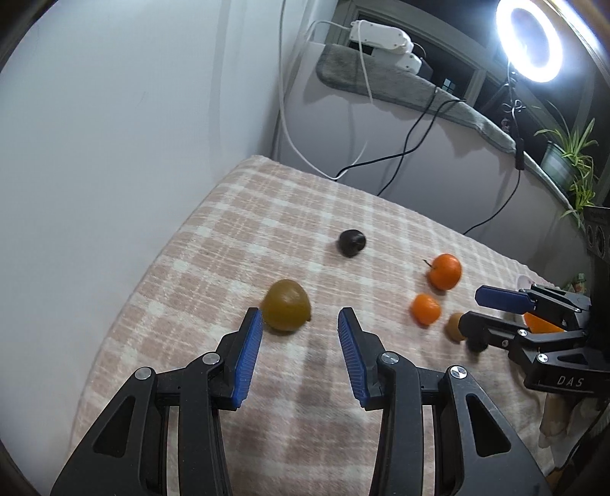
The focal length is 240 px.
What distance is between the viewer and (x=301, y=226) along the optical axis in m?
0.226

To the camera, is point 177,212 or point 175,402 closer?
point 175,402

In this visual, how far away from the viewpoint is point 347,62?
29.2cm

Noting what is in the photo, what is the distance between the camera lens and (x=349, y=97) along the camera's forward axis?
13.62 inches

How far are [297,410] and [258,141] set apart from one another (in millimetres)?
363

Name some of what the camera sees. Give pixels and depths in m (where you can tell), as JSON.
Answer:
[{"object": "olive-brown fruit", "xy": [286, 304], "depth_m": 0.138}, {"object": "potted plant", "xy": [568, 160]}, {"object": "checked tablecloth", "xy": [214, 244], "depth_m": 0.184}, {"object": "dark fruit", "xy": [352, 242], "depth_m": 0.204}, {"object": "ring light", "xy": [532, 38]}]

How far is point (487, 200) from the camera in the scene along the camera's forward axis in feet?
1.327

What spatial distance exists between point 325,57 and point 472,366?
0.473 metres

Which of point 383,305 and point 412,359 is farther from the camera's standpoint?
point 383,305

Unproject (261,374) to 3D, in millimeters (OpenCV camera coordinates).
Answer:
(-23, 72, 125)

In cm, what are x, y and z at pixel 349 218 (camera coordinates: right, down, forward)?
(5.4, -3.9, 25.4)

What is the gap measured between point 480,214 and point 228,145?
552mm

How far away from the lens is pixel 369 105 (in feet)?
1.145

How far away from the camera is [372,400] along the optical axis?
0.062 m

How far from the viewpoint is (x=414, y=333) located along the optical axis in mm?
171

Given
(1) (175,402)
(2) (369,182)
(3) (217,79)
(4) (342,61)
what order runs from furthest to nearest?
(2) (369,182)
(4) (342,61)
(3) (217,79)
(1) (175,402)

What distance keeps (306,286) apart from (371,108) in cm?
35.7

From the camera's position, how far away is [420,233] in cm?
27.1
